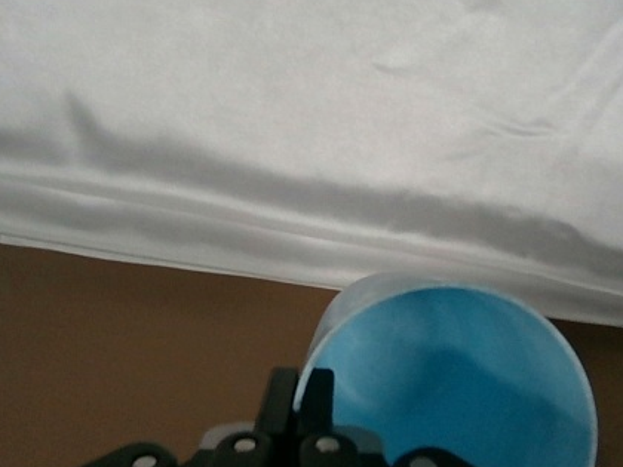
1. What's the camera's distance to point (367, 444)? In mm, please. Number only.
135
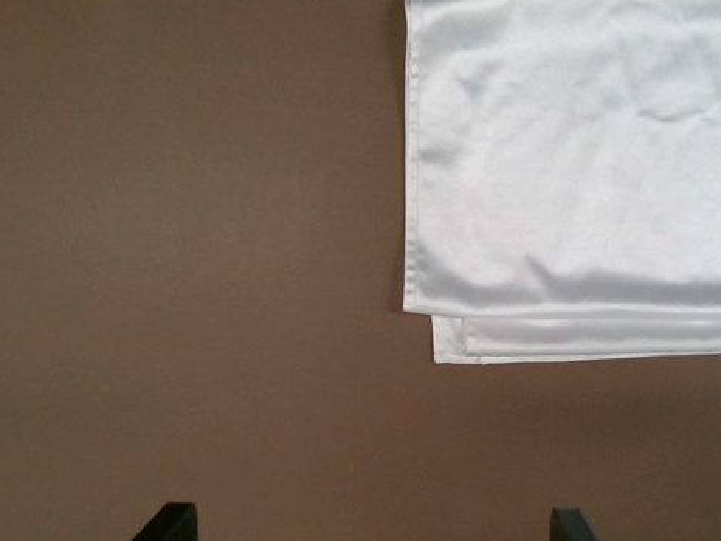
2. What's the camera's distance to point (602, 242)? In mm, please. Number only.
568
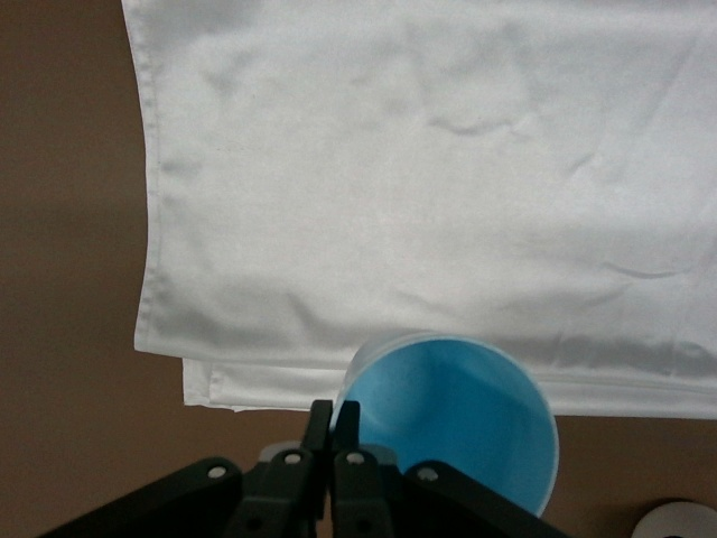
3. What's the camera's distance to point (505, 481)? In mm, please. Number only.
168
